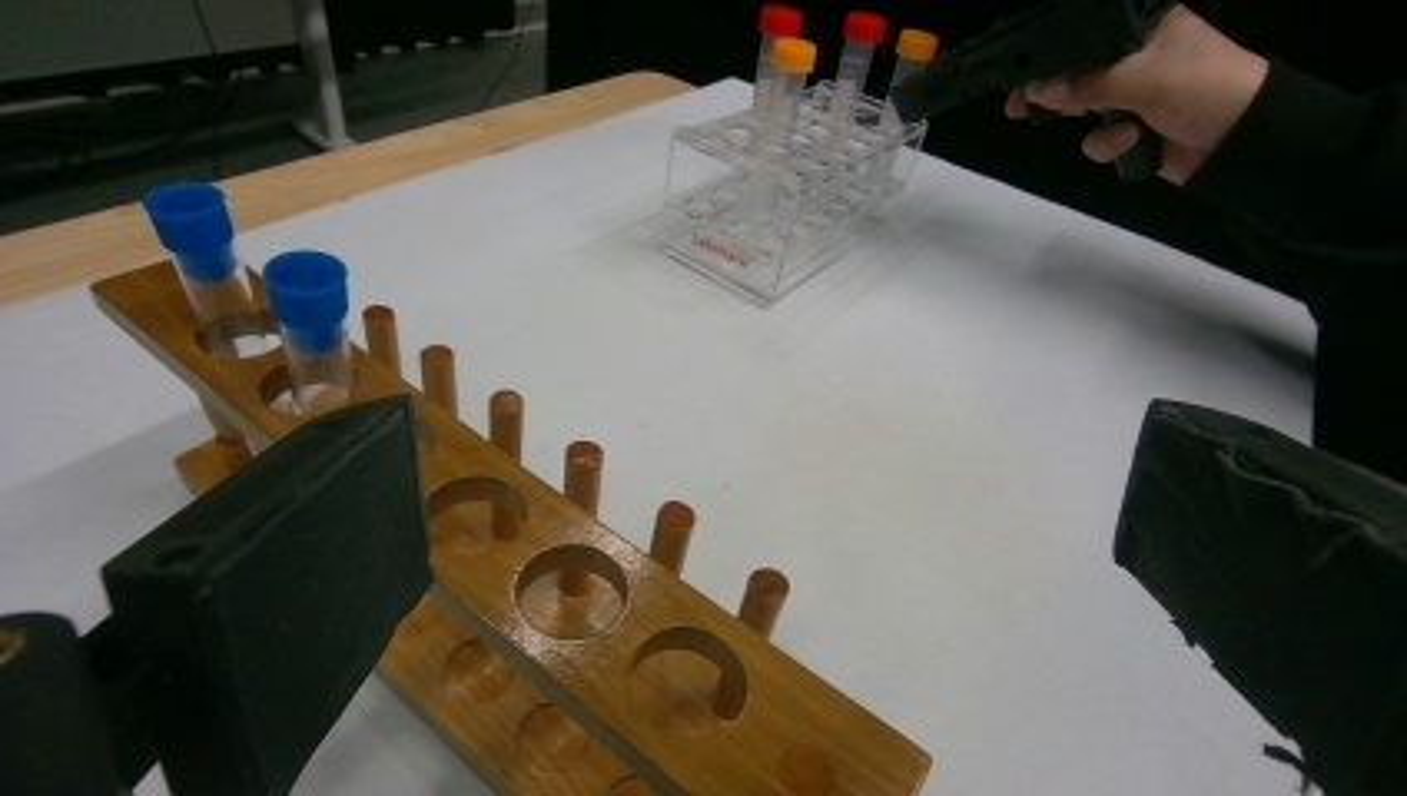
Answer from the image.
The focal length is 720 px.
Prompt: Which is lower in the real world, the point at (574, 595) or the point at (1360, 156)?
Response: point at (574, 595)

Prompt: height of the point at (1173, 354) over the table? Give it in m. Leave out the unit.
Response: 0.000

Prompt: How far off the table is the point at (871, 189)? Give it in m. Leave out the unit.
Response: 0.030

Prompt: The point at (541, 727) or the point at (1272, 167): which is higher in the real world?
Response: point at (1272, 167)

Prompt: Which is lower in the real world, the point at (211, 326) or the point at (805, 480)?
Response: point at (805, 480)

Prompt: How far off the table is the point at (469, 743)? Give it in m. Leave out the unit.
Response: 0.016

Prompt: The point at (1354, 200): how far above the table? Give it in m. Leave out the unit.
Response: 0.105

